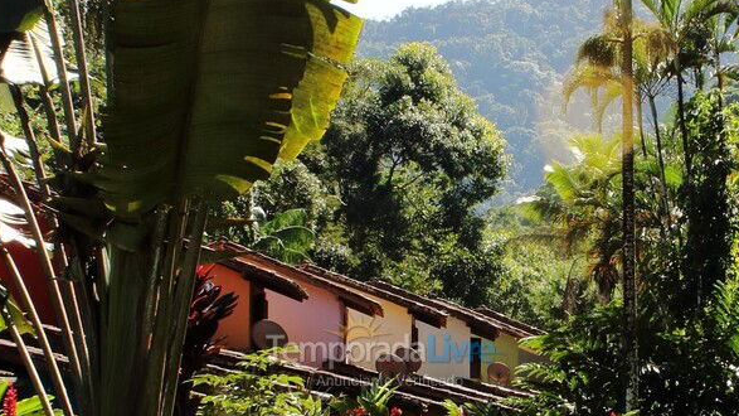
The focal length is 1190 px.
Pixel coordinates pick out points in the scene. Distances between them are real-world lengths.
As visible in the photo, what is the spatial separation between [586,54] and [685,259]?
5.69 metres

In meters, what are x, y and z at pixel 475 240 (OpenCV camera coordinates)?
(4.07, 1.25, 45.58)

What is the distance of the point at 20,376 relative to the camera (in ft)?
41.9

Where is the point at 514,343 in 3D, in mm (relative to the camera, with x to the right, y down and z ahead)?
(4544, 4246, 36955)

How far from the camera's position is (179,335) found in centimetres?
562

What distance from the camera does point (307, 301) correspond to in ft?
87.0

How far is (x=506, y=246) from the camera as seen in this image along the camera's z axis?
155ft

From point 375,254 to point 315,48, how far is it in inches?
1458

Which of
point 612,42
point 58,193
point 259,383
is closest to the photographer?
point 58,193

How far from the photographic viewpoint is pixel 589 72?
92.6ft

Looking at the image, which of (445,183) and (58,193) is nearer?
(58,193)

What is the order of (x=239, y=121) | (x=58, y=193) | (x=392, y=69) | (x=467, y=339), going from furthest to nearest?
(x=392, y=69)
(x=467, y=339)
(x=58, y=193)
(x=239, y=121)

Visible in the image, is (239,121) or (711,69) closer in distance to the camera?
(239,121)

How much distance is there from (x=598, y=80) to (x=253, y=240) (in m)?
10.2

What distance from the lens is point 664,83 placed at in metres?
31.9

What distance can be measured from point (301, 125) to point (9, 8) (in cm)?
183

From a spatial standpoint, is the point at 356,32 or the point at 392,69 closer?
the point at 356,32

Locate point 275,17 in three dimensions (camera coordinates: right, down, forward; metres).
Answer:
(-0.39, -0.80, 5.05)

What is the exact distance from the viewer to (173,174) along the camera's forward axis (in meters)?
5.23

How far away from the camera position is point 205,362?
36.5 feet

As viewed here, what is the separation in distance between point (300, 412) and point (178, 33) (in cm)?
497

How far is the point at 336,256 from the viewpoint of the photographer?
133 feet

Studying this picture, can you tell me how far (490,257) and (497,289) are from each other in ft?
5.77
